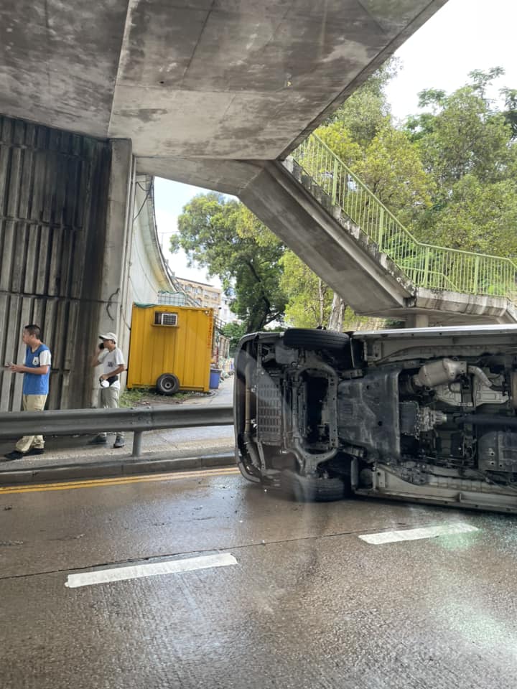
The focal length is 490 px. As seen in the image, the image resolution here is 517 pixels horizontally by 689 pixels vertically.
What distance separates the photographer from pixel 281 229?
37.3 feet

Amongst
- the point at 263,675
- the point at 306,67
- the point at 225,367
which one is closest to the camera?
the point at 263,675

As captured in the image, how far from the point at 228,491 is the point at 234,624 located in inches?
102

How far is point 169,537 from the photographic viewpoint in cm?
382

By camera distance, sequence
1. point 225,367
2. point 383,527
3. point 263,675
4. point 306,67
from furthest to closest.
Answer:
point 225,367 > point 306,67 > point 383,527 > point 263,675

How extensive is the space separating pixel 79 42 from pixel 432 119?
74.7 feet

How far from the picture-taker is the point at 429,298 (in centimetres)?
1316

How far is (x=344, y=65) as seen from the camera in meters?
6.54

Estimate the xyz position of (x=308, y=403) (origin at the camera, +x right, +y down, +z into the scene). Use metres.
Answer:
(0.51, 0.60, 5.02)

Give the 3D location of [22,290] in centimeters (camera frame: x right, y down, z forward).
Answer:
(-369, -85, 774)

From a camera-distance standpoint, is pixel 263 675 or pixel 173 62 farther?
pixel 173 62

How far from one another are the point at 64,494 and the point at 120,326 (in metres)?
4.68

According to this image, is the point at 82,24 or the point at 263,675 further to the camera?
the point at 82,24

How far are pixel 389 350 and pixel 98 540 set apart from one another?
9.92 ft

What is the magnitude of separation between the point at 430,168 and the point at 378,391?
21.3m

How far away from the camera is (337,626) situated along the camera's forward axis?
2613 millimetres

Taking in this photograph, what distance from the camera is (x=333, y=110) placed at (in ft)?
25.4

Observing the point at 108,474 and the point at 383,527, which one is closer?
the point at 383,527

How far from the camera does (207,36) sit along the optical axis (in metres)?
5.76

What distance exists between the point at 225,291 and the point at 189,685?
31.1 metres

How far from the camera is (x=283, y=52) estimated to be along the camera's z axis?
6094 millimetres

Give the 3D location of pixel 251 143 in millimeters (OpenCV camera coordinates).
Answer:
(-119, -3500, 8625)

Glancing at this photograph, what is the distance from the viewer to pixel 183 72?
6375mm
